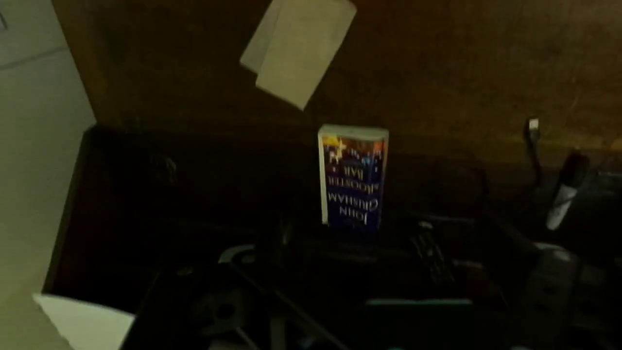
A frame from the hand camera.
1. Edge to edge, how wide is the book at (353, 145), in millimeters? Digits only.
104
